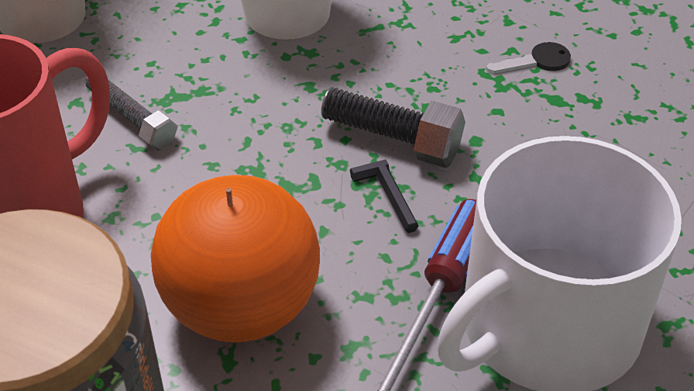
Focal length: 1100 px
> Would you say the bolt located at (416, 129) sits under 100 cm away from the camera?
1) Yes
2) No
1
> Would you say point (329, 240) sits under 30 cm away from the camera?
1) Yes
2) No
2
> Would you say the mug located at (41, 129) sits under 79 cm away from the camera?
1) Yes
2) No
1
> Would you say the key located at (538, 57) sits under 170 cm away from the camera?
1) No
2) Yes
2
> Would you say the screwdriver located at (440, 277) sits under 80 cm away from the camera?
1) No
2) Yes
2
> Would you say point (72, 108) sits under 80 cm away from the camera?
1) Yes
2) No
1
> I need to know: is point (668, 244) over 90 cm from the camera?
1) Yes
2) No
2
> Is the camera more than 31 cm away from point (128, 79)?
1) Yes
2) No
1
